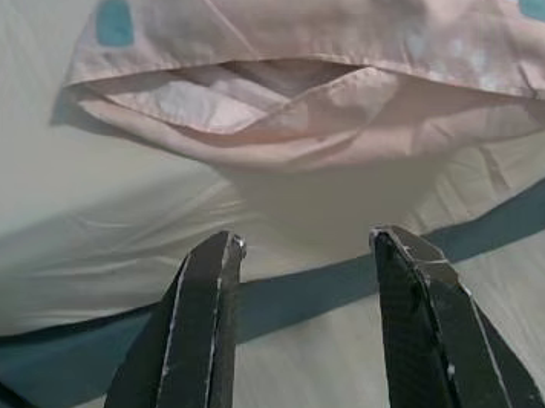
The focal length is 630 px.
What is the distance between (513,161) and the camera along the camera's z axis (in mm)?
670

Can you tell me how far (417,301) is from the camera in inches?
3.40

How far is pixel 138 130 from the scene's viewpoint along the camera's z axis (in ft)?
1.751

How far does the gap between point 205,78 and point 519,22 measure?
0.846 feet

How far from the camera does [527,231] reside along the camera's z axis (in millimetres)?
930

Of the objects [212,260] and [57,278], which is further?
[57,278]

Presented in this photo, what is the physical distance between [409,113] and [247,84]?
0.457 ft

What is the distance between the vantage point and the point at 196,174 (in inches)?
20.82

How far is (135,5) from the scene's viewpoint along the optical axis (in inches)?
19.63

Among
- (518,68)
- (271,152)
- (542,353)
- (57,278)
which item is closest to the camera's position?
(518,68)

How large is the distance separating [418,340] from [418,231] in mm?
649

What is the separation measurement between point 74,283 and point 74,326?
0.335 ft

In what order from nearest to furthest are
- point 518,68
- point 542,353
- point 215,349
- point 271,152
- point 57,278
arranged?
point 215,349
point 518,68
point 271,152
point 57,278
point 542,353

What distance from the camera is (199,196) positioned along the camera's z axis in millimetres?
541

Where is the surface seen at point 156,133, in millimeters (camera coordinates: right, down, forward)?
(-100, -62, 530)

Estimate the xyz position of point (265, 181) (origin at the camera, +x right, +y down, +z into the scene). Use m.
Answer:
(-0.006, -0.021, 0.546)

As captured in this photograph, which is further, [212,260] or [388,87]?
[388,87]

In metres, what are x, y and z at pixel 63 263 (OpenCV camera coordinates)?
(-0.188, 0.053, 0.551)

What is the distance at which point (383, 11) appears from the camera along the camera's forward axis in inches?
17.97

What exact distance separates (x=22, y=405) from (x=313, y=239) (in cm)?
46.6

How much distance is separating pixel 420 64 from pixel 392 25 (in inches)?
1.44

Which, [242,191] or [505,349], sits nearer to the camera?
[505,349]

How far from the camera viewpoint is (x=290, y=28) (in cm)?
48.3
